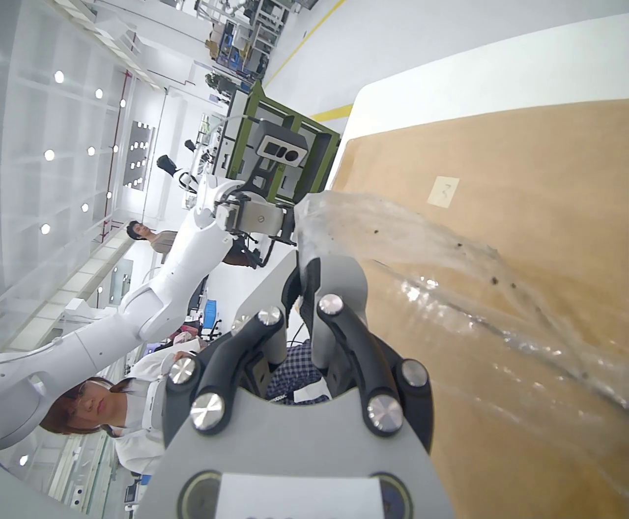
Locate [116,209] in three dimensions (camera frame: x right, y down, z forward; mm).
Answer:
(-4699, -1019, 5748)

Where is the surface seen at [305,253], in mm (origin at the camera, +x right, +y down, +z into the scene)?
(1, 2, 112)

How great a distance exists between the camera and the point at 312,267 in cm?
10.6

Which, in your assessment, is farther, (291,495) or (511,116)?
(511,116)

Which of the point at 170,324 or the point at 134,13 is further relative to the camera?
the point at 134,13

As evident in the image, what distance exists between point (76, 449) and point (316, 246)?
6.309m

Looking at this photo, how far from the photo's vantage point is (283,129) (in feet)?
0.953

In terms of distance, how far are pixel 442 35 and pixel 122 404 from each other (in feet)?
7.443

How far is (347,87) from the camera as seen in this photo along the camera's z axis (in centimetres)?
199.5

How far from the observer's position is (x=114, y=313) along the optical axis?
18.20 inches

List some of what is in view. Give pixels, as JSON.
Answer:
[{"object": "clear tape", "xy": [442, 266]}]

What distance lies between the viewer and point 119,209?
5.764 m

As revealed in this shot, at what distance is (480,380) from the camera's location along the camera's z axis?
11.6 cm

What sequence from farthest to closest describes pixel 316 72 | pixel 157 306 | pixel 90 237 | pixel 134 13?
pixel 90 237 > pixel 134 13 > pixel 316 72 > pixel 157 306

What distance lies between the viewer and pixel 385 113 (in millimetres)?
477

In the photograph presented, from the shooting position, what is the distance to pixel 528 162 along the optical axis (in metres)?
0.114

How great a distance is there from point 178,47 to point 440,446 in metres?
6.841

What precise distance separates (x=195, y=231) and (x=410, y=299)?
0.362 meters
